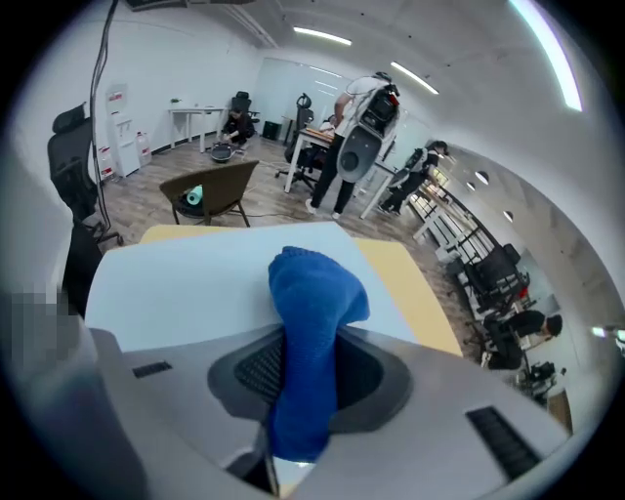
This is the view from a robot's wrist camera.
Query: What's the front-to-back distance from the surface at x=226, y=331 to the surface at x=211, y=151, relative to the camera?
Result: Roughly 75.5 inches.
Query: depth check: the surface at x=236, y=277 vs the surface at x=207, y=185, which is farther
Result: The surface at x=207, y=185.
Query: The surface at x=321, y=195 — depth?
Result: Roughly 63.0 inches.
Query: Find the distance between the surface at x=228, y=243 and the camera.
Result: Roughly 6.2 inches.
